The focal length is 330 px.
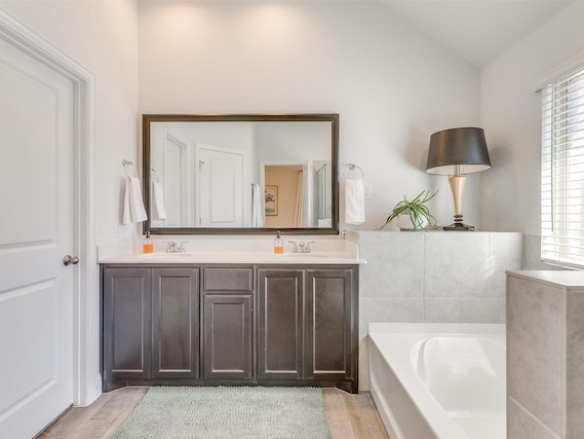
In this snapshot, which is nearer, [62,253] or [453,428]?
[453,428]

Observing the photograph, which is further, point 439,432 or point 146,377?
point 146,377

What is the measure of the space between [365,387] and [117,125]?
246 cm

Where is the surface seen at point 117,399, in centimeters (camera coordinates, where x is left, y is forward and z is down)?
(110, 207, 113)

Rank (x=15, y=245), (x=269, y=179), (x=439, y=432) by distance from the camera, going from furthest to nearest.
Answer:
1. (x=269, y=179)
2. (x=15, y=245)
3. (x=439, y=432)

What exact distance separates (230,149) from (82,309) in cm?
150

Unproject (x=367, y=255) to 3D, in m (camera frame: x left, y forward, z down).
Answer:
(-0.50, 2.21, 0.24)

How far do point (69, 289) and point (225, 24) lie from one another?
7.30 ft

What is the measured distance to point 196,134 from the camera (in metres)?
2.62

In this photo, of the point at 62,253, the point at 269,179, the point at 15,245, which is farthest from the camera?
the point at 269,179

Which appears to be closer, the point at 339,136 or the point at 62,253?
the point at 62,253

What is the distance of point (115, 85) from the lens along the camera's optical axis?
230cm

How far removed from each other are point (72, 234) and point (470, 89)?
302 centimetres

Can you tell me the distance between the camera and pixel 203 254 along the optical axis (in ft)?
8.30

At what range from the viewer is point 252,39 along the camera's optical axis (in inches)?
103

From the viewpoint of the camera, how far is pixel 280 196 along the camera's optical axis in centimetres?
260

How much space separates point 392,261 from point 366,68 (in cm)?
153

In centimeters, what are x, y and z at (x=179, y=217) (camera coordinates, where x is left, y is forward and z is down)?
(90, 262, -2)

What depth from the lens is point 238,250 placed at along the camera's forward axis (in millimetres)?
2656

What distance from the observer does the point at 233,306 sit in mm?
2161

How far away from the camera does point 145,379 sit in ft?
7.05

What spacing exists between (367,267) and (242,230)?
3.31 feet

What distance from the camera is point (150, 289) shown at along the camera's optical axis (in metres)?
2.14
